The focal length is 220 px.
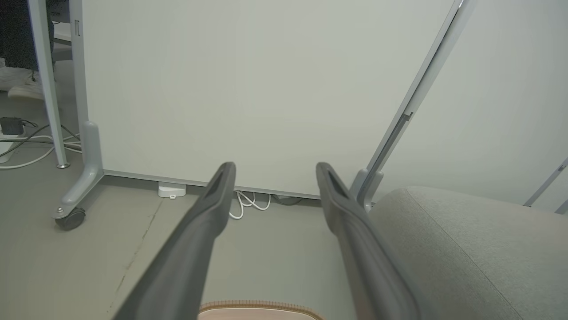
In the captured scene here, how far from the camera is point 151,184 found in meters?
0.804

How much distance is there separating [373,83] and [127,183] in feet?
3.043

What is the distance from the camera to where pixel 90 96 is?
1.901 ft

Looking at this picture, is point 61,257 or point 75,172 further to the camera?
point 75,172

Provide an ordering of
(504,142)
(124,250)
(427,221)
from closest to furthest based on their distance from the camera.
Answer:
(427,221), (124,250), (504,142)

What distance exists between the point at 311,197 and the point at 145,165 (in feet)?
2.050

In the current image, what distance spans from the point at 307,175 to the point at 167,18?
652 mm

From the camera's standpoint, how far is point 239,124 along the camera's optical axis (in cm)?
69.2

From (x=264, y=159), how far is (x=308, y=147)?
162mm

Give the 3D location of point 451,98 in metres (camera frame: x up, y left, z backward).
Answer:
(0.201, -0.606, -0.764)

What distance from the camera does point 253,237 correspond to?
2.368ft

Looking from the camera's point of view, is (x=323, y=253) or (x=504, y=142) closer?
(x=323, y=253)

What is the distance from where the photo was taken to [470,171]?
3.196ft

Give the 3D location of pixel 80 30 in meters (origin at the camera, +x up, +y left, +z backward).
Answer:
(0.303, 0.504, -0.502)

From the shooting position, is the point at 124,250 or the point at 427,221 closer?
the point at 427,221

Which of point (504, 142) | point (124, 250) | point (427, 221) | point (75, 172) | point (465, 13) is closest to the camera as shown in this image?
point (427, 221)

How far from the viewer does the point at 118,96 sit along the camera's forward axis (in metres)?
0.592

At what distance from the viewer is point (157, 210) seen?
708 mm

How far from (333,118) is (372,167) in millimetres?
303

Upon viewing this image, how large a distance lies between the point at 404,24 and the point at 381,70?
5.39 inches

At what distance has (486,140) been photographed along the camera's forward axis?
88.8cm

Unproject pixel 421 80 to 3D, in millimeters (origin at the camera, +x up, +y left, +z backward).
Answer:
(249, -469, -725)

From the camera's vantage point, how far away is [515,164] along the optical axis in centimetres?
99.7
